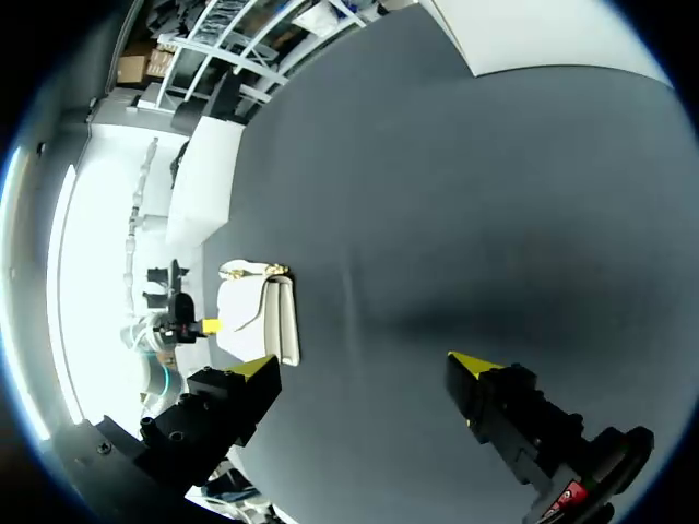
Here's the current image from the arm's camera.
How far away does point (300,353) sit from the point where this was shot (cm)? Roughly 31.1 centimetres.
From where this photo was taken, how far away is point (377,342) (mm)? I'd estimate 234 millimetres.
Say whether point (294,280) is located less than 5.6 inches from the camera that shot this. No.
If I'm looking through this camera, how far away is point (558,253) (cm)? It's 13.3 centimetres away.
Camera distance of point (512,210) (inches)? Close to 6.2 inches.
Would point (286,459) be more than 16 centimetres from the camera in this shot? Yes.
